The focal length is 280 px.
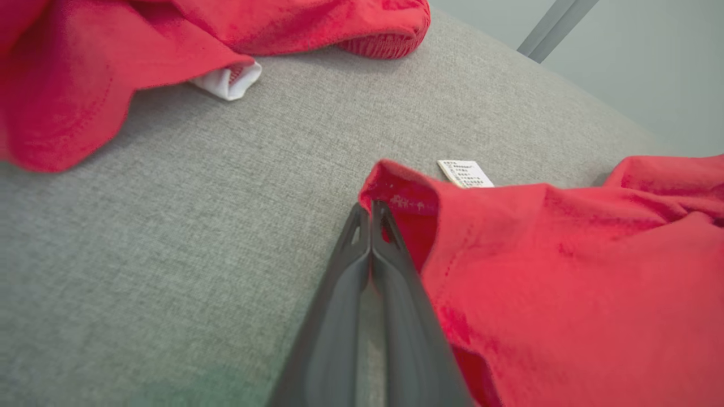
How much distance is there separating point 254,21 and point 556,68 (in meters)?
0.712

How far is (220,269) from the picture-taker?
95 millimetres

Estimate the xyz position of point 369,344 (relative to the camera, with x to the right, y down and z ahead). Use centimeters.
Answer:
(0.3, 5.3, 9.7)

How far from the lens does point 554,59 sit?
59.4 cm

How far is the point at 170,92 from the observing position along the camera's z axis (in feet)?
0.399

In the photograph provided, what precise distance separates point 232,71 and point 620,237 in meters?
0.218

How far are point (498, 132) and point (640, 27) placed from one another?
24.46 inches

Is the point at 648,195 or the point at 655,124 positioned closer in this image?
the point at 648,195

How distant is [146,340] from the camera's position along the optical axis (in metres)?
0.081

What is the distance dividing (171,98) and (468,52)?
0.229 m

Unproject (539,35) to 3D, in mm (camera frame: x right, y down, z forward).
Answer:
(372, -329, 559)

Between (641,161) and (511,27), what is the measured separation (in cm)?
50.6

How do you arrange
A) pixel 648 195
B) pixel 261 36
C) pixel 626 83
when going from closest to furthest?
pixel 261 36 → pixel 648 195 → pixel 626 83

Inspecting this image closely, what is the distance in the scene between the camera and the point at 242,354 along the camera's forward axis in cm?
8.7

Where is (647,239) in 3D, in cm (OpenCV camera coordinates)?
(16.0, 2.6, 14.7)

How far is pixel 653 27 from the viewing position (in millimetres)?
492

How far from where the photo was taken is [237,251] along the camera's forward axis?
0.100 metres

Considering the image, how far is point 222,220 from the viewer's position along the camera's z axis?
103mm

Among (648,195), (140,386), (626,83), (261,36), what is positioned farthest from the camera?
(626,83)

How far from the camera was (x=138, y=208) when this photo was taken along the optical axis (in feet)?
0.315

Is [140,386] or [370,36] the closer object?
[140,386]

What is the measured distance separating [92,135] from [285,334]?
0.324ft

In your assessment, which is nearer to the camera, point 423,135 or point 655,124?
point 423,135
